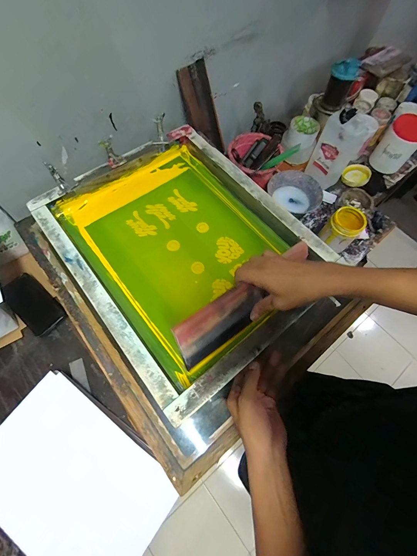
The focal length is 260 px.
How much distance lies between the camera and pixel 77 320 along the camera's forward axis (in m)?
0.48

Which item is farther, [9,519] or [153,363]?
[9,519]

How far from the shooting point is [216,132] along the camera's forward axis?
775 mm

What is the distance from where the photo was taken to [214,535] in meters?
1.08

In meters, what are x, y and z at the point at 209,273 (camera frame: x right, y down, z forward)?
(0.002, -0.008, 0.515)

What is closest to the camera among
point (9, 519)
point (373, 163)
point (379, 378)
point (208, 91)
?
point (9, 519)

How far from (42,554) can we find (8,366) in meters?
0.35

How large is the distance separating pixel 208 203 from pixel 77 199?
0.28 meters

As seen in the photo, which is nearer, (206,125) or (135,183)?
(135,183)

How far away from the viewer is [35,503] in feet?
1.59

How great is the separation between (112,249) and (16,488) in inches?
18.92

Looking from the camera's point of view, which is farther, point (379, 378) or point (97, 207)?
point (379, 378)

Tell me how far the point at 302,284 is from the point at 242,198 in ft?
0.97

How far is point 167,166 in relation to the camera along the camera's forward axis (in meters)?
0.63

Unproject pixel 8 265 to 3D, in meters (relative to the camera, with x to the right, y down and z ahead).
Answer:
(-0.520, -0.034, 0.682)

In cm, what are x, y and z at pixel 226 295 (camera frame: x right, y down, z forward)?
(2.7, 2.7, 39.0)

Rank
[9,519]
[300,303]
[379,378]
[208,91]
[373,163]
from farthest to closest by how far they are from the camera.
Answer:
[379,378] → [373,163] → [208,91] → [9,519] → [300,303]

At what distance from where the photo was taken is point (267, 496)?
0.32m

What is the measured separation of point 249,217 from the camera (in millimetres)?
580

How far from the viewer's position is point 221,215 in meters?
0.58

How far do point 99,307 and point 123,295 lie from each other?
0.206 feet

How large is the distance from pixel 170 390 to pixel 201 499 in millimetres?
1079

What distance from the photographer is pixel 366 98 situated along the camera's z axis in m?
0.85
